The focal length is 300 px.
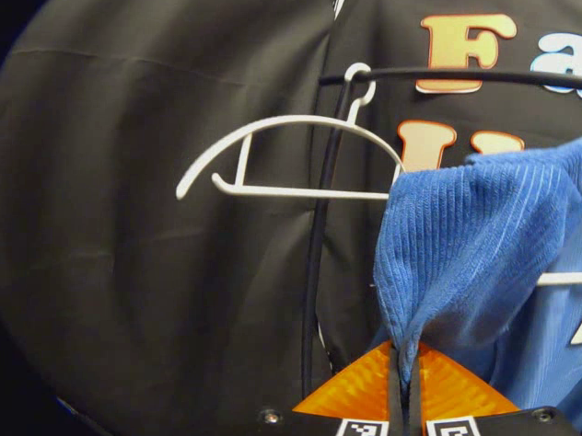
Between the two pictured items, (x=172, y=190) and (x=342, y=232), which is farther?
(x=342, y=232)

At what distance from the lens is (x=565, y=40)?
36.8 cm

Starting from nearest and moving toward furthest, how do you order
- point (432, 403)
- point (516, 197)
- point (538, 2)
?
point (432, 403) < point (516, 197) < point (538, 2)

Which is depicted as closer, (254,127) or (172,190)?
(254,127)

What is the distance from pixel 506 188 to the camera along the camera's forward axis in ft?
0.323

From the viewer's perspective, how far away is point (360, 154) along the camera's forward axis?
838 millimetres

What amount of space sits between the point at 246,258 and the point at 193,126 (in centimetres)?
41.6

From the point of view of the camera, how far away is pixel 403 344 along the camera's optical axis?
0.363 ft

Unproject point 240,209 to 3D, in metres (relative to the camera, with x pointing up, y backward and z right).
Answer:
(0.024, -0.781, -0.136)

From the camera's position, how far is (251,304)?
862 millimetres

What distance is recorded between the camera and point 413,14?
2.045 feet

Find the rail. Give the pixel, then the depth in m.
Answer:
[520, 78], 0.177 m

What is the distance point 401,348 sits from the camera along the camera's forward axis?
0.111 metres

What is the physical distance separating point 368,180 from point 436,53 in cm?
47.1

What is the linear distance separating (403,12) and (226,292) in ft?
3.458

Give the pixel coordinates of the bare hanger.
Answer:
(294, 121)

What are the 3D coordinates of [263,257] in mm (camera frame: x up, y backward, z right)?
(-128, -864, -85)

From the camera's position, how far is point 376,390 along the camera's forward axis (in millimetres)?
88

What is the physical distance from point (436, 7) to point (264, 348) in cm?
131.9

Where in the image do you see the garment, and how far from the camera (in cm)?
[483,251], 10.1 cm
